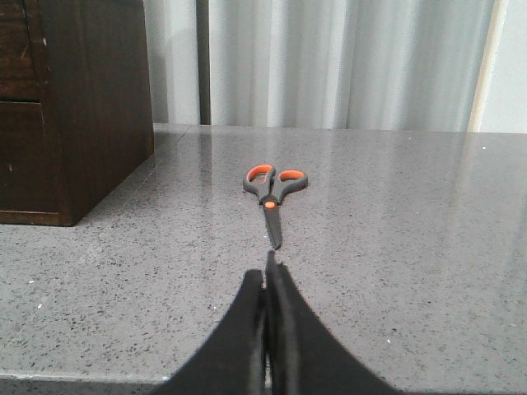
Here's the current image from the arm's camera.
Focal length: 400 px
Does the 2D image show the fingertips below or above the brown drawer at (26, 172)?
below
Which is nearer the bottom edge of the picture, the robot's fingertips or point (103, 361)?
point (103, 361)
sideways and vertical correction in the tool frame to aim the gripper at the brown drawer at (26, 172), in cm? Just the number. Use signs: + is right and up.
[-20.7, -4.0]
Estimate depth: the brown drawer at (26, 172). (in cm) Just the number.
35.2
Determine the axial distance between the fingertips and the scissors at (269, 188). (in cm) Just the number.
34.1
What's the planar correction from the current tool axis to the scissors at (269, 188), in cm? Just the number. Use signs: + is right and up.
[0.4, -9.4]
